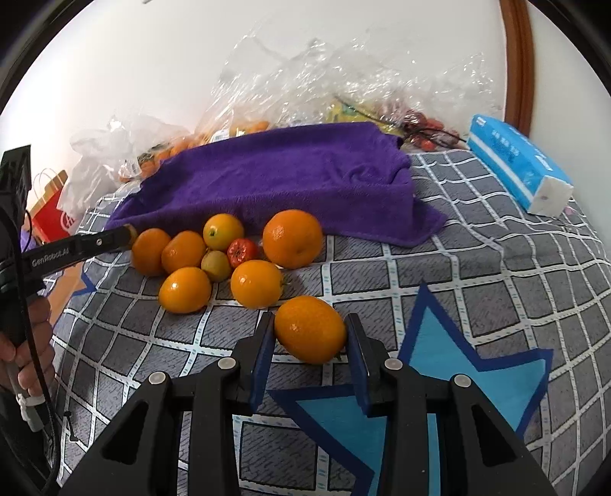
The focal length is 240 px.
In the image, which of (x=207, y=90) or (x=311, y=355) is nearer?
(x=311, y=355)

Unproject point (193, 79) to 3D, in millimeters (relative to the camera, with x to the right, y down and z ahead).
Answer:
(-259, -401, 358)

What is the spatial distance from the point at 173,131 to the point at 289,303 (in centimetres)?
48.0

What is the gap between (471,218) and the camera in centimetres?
18.2

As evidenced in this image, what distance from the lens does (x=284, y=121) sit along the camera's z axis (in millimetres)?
347

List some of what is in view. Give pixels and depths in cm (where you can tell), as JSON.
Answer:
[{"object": "checked cloth", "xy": [477, 267], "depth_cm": 12.8}, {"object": "blue tissue pack", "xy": [515, 164]}, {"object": "purple towel", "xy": [290, 179], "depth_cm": 25.8}, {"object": "small red fruit", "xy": [242, 252], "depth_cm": 16.5}, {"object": "single orange", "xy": [310, 330], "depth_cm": 9.8}, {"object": "red paper bag", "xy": [49, 213]}]

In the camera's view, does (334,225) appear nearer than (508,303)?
No

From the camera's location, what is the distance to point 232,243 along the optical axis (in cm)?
17.0

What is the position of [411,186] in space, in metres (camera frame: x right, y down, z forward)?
(0.077, -0.057, 0.163)

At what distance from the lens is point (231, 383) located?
0.07 metres

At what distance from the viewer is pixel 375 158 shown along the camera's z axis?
0.24m

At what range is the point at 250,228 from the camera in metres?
0.19

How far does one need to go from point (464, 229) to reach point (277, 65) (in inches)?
16.40

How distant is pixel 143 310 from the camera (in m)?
0.16

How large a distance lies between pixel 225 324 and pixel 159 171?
0.891 feet

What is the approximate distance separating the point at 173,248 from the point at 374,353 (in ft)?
0.52

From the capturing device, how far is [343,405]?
9.8cm

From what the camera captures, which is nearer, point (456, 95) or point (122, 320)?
point (122, 320)
